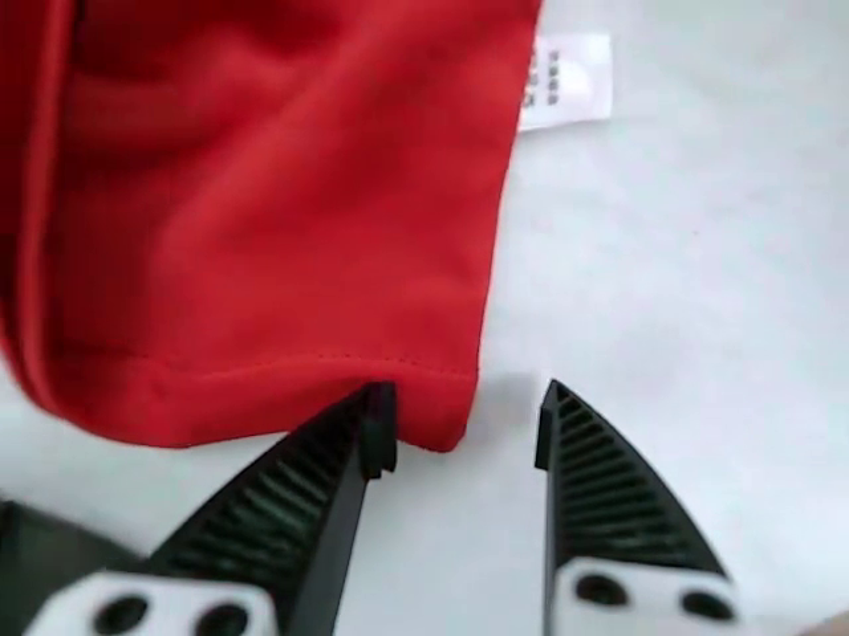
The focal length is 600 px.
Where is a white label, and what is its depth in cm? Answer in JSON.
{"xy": [564, 82], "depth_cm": 10.7}
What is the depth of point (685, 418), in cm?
13.2
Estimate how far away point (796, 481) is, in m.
0.14
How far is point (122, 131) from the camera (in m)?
0.11
